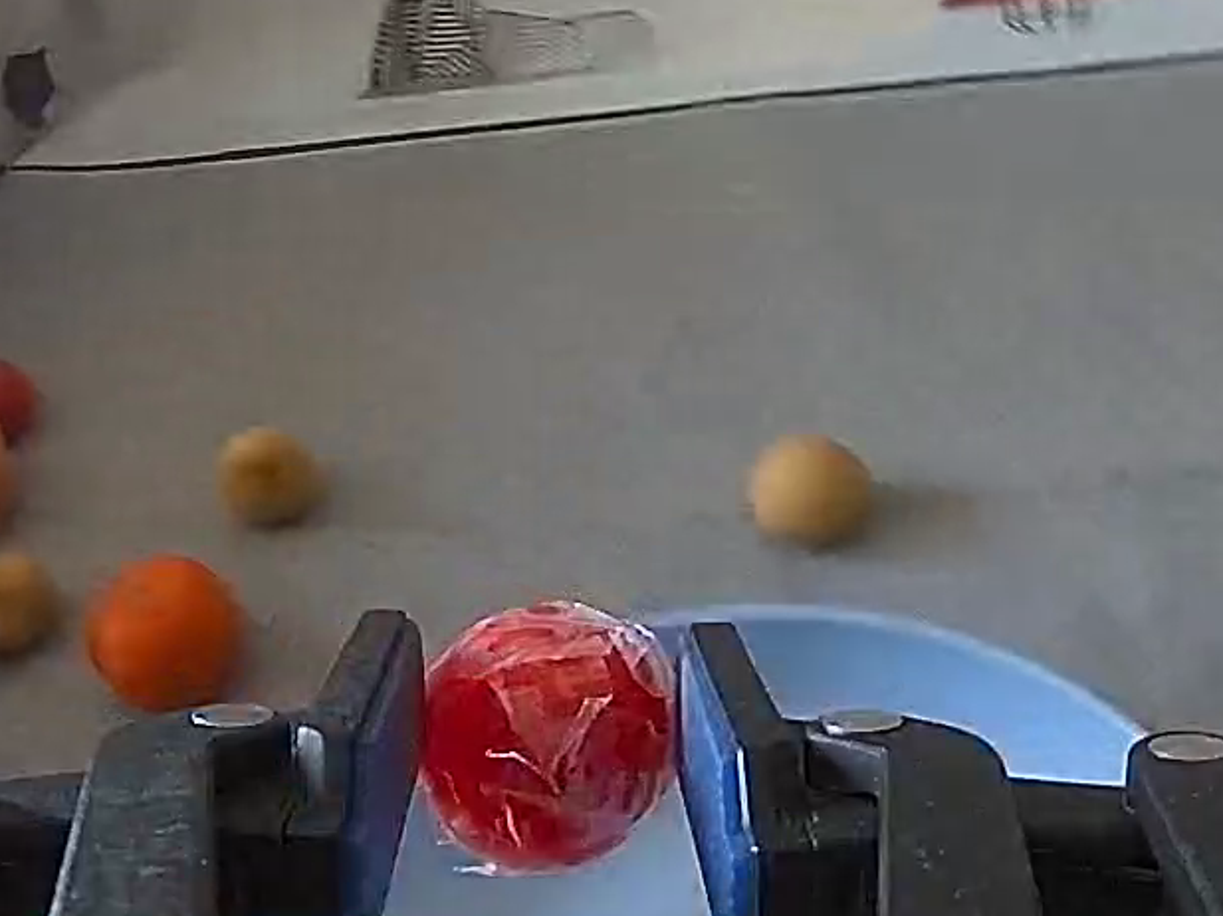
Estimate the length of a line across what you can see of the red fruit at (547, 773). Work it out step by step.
Actual span ~ 2.4 cm
Endpoints: (547, 603), (547, 869)
Span in the image = 869 - 603 = 266 px
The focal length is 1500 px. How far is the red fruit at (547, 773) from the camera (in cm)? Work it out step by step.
Distance = focal length * actual span / span in the image = 1500 * 2.4 / 266 = 13.5 cm
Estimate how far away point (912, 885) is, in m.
0.077
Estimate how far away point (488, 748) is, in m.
0.127
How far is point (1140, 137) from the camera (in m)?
0.452
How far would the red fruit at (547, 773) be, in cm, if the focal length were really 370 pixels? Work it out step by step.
Distance = focal length * actual span / span in the image = 370 * 2.4 / 266 = 3.3 cm
